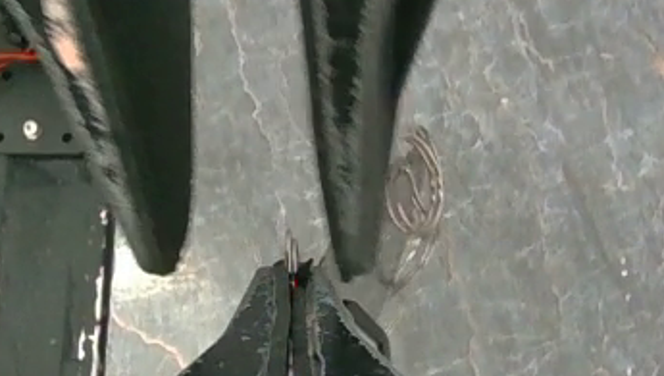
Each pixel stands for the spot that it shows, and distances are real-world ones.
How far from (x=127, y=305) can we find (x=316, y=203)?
121mm

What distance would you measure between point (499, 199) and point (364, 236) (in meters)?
0.38

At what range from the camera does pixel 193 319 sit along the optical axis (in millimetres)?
459

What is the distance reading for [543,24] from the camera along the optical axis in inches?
20.64

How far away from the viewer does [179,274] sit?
46.7 centimetres

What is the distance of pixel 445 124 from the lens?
0.50 meters

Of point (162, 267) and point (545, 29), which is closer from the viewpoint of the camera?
point (162, 267)

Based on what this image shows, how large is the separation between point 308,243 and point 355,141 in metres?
0.37

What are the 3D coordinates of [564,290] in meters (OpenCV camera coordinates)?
(0.130, 0.057, 0.472)

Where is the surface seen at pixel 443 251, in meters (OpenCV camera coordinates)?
(0.063, 0.036, 0.477)

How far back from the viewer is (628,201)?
1.609ft

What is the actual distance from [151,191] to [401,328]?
35.7 cm

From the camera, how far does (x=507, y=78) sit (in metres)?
0.51

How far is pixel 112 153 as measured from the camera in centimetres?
11.4

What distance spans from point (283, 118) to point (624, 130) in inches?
8.03

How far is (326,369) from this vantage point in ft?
0.31

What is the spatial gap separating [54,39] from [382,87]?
0.140ft

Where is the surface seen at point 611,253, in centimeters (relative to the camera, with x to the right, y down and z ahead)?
(15.9, 3.7, 48.0)

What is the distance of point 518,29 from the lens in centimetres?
52.2

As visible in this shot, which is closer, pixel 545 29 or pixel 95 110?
pixel 95 110
